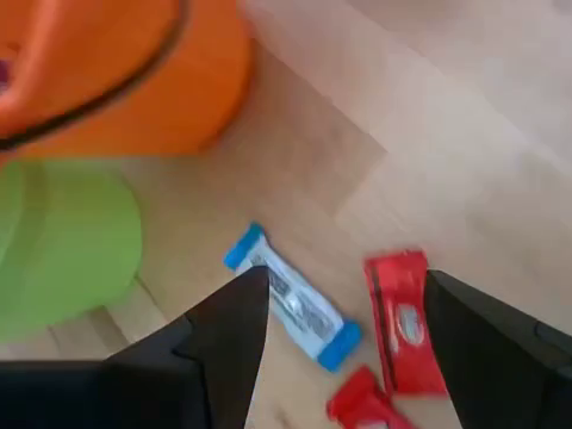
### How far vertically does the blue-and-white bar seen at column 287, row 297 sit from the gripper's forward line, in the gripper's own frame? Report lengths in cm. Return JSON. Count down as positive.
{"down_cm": 6.5}

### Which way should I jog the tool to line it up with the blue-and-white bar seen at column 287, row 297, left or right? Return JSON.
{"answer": "left"}

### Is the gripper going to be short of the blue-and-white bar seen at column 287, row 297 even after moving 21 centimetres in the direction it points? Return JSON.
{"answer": false}

